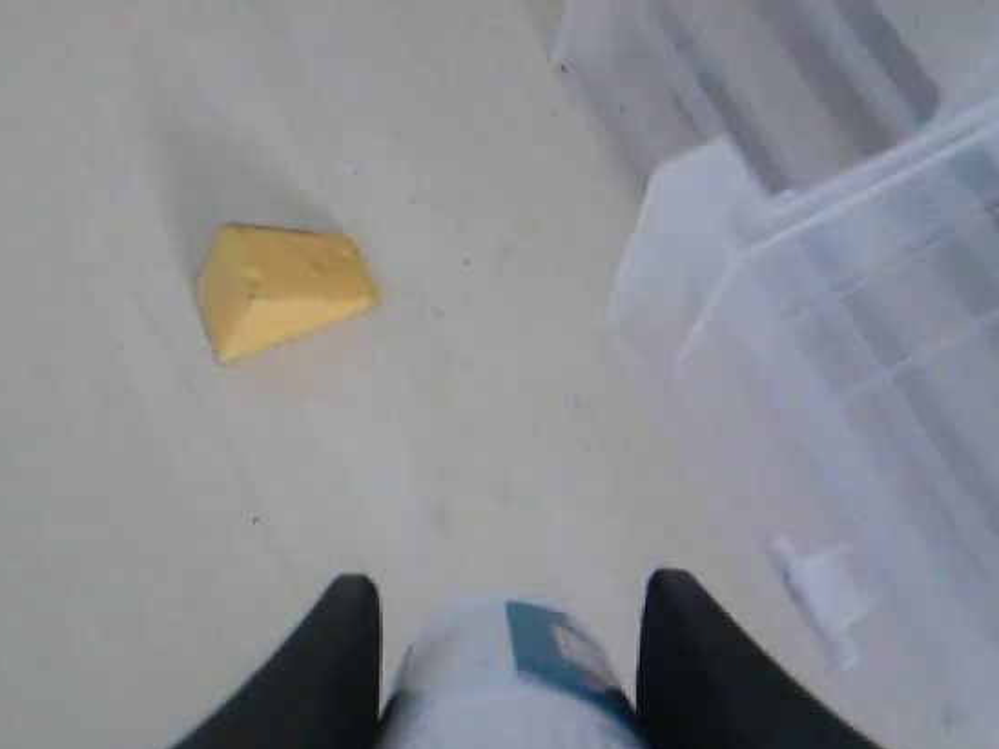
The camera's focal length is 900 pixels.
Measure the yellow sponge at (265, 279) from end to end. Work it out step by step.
Actual size ≈ 7.0 cm
Opposite edges: (200, 304), (355, 245)
Size in pixels = sqrt((355 - 200)^2 + (304 - 245)^2) = 166 px
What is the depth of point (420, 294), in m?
0.40
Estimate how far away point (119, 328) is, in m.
0.37
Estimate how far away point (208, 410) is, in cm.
36.3
